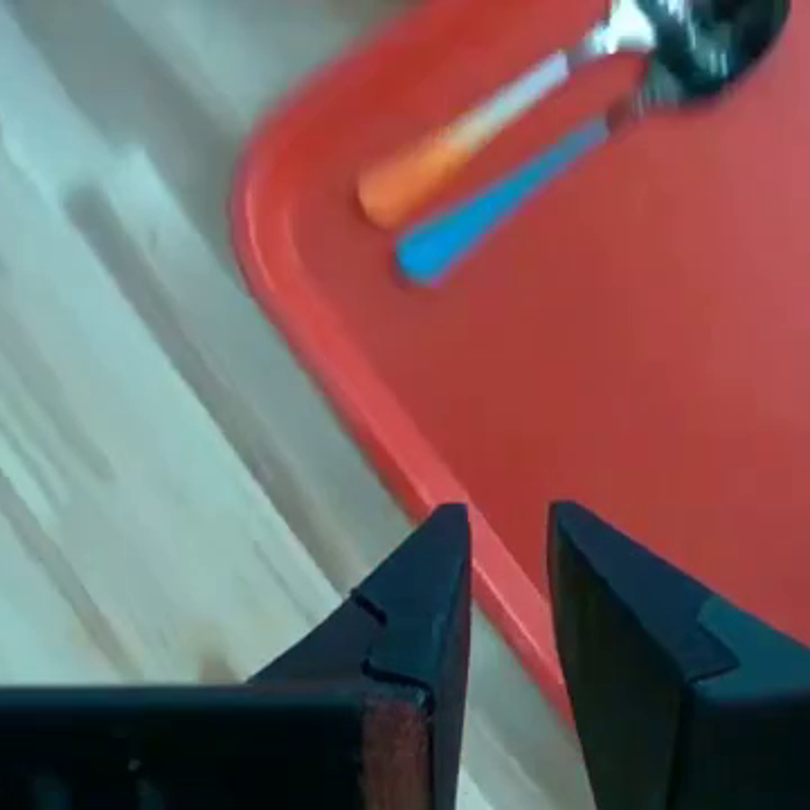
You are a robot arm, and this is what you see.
To reach the teal handle at pixel [439, 244], the hand has to go left.
To reach the spoon at pixel [714, 34], the hand has to go right.
The spoon at pixel [714, 34] lies ahead of the gripper tips, along the gripper axis, by 259 mm.
